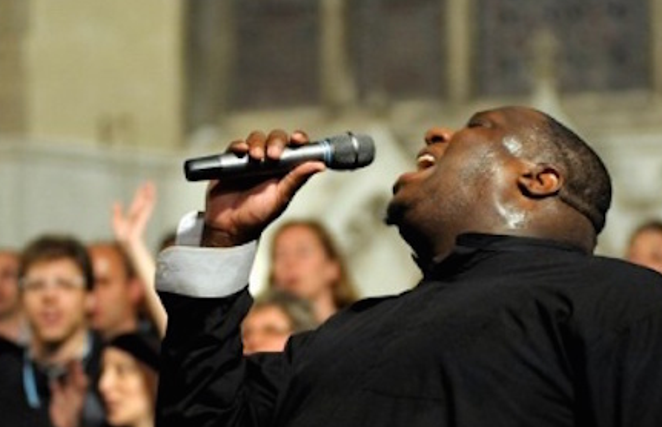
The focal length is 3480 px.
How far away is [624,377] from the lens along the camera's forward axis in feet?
15.2

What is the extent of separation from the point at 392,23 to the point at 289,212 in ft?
4.69

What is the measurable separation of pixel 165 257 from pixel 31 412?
438 cm

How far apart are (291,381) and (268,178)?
365 mm

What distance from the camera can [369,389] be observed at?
4831mm

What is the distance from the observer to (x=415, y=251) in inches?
204

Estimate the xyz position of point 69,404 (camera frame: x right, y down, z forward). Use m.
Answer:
(-0.82, 0.60, 10.97)

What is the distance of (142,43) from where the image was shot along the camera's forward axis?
69.3ft

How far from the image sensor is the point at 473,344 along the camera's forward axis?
479 cm

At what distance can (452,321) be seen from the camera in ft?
15.9

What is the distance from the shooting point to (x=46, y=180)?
20.0m

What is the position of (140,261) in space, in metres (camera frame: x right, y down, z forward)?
(-0.56, 0.14, 10.18)

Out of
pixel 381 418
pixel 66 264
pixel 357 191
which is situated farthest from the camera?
pixel 357 191

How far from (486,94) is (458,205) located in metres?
15.8

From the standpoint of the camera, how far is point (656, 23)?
20236 mm

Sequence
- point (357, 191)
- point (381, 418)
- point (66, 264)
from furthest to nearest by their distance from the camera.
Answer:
point (357, 191) → point (66, 264) → point (381, 418)

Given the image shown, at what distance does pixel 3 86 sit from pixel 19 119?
0.23 meters

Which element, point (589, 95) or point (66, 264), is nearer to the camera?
point (66, 264)

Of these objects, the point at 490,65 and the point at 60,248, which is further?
the point at 490,65

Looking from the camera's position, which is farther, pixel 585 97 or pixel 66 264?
pixel 585 97

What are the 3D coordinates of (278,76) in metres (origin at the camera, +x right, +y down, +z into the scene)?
(-0.32, -0.85, 21.48)

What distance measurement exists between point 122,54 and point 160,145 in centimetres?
62

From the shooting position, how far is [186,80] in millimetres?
21418
